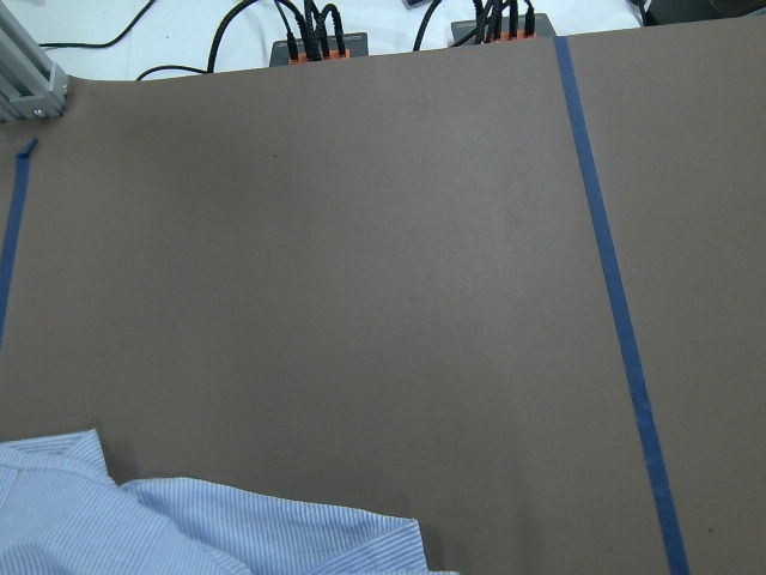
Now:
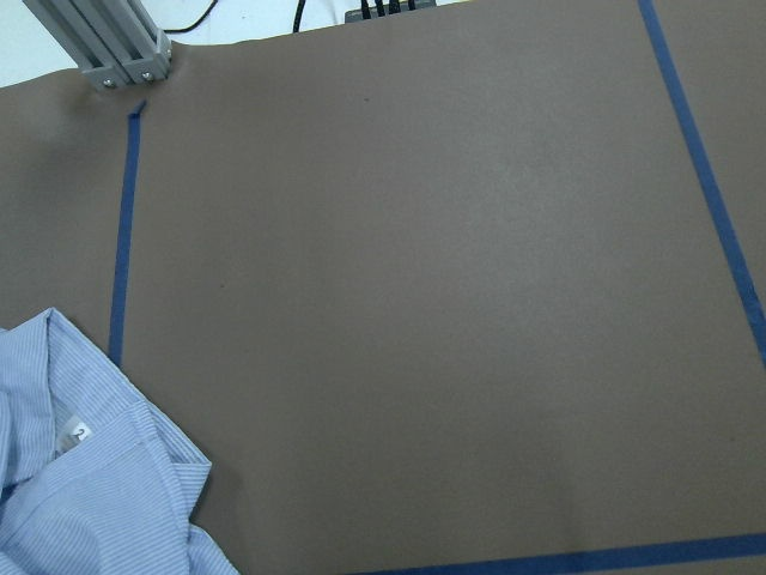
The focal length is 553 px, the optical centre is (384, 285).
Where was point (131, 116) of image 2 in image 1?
[19, 156]
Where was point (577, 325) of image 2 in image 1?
[470, 418]
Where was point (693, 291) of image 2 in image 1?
[587, 388]
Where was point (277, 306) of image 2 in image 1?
[161, 381]
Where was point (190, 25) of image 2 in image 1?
[110, 41]
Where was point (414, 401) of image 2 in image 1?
[297, 495]
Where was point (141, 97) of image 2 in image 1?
[32, 135]
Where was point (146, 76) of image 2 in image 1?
[38, 112]
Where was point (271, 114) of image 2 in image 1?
[172, 164]
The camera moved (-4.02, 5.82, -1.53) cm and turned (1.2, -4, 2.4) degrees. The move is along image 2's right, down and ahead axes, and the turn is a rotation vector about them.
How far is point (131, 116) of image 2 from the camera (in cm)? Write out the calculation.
Same point in image 1: (19, 156)
Lens distortion: small
With the camera's turn undone = (19, 156) rotated by (-1.2, 4, -2.4) degrees = (69, 187)
Shift in y = 187 - 116 = 71 px
Pixels from centre = 187 - 285 = -98 px
Depth = (focal length * move down - pixels from centre * move ahead) / shift = (553 * 5.82 - (-98) * (-1.53)) / 71 = (3218.46 - 149.94) / 71 = 3068.52 / 71 = 43.2 cm
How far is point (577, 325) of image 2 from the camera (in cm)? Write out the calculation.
Same point in image 1: (470, 418)
Lens distortion: small
With the camera's turn undone = (470, 418) rotated by (-1.2, 4, -2.4) degrees = (516, 428)
Shift in y = 428 - 325 = 103 px
Pixels from centre = 428 - 285 = 143 px
Depth = (focal length * move down - pixels from centre * move ahead) / shift = (553 * 5.82 - 143 * (-1.53)) / 103 = (3218.46 - (-218.79)) / 103 = 3437.25 / 103 = 33.4 cm
